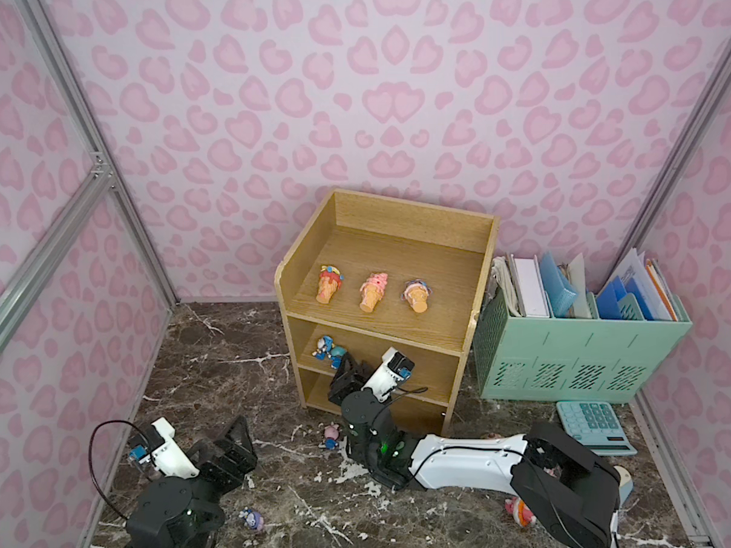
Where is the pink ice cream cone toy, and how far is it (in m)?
(371, 291), 0.757 m
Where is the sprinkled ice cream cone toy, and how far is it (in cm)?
(331, 279), 77.2 cm
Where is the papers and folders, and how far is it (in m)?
(538, 286), 0.881 m
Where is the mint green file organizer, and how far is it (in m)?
(519, 357), 0.909 m
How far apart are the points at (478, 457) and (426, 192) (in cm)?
68.0
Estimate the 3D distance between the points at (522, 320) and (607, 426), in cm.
34.0
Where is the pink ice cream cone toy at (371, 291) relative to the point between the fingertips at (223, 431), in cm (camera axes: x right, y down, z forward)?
23.1, -22.4, 5.0
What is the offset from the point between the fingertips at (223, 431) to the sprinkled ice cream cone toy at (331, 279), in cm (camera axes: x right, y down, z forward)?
16.3, -24.5, 6.6
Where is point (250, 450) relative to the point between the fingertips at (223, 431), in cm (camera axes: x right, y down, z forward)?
5.9, 1.3, -6.7
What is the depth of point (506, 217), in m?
1.089
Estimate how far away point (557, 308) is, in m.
0.902
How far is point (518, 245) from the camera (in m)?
1.156
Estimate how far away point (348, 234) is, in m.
0.905
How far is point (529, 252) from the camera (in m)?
1.167
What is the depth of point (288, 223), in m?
1.093
